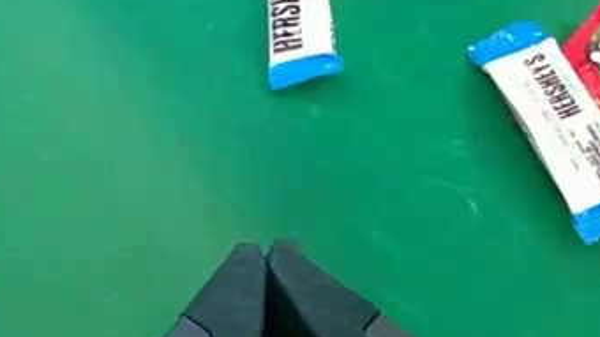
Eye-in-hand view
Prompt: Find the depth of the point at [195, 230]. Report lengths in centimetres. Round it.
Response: About 25 centimetres.

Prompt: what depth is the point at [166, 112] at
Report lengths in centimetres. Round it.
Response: About 27 centimetres.

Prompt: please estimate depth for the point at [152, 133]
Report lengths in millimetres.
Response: About 264 millimetres.

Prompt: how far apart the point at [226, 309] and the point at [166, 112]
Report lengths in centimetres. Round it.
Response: About 21 centimetres.

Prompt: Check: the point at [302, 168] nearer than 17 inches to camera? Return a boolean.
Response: True

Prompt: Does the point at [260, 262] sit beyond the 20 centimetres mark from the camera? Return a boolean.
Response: False

